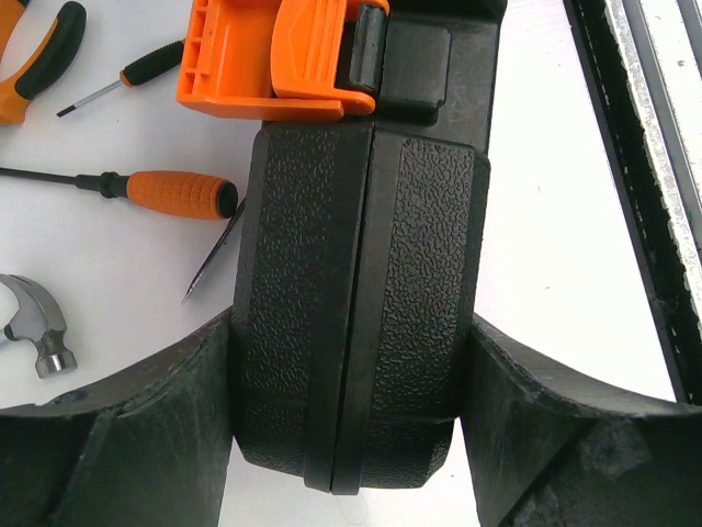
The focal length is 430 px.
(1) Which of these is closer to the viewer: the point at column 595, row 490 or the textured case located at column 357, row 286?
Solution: point at column 595, row 490
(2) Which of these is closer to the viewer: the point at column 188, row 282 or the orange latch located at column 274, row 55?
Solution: orange latch located at column 274, row 55
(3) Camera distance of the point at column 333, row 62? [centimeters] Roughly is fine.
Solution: 11
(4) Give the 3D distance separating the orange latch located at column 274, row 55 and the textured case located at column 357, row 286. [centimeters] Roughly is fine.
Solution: 6
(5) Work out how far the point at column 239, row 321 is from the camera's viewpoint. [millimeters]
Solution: 115
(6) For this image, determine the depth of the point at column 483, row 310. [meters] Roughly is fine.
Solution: 0.25
